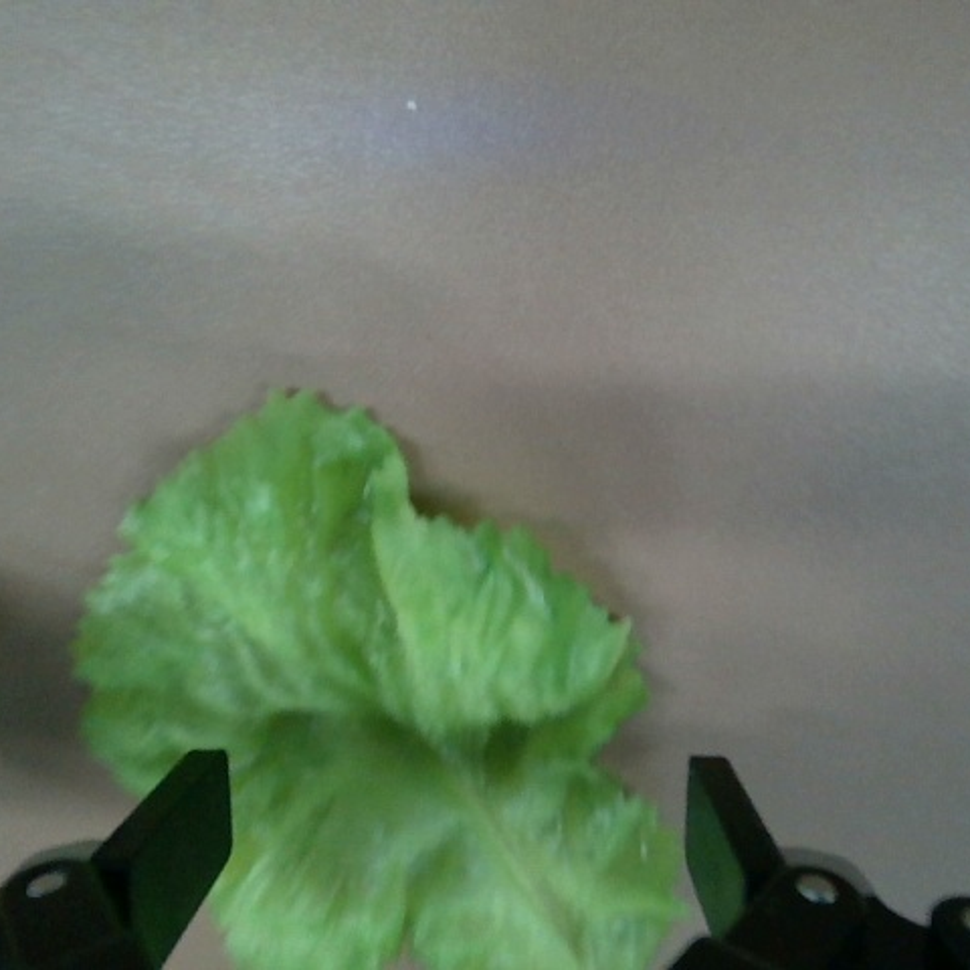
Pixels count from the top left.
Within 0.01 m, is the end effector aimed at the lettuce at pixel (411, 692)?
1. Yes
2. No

2.

